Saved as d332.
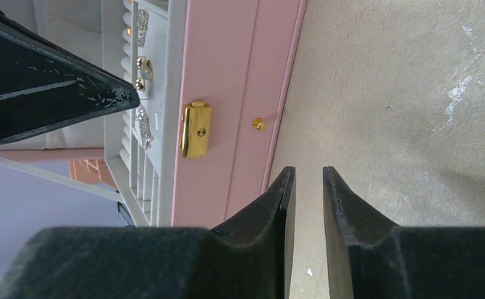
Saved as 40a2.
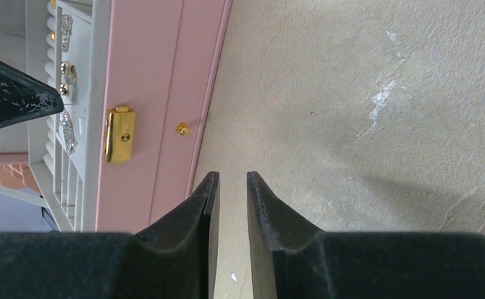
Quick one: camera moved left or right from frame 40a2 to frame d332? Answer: left
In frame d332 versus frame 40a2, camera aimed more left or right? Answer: left
